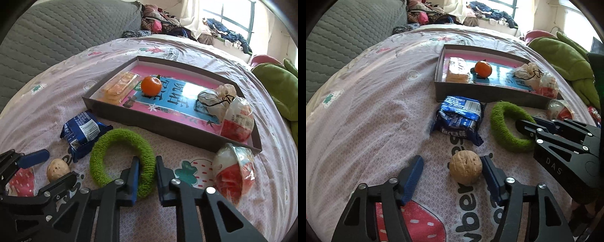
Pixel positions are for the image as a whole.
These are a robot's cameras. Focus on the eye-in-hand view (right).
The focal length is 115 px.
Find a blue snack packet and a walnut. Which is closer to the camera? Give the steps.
Blue snack packet: pixel (460, 119), depth ≈ 12.9 cm
Walnut: pixel (465, 167), depth ≈ 9.8 cm
Depths: 9.8 < 12.9
Answer: walnut
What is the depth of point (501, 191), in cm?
6.5
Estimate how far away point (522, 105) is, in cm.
18.4
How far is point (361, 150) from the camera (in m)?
0.109
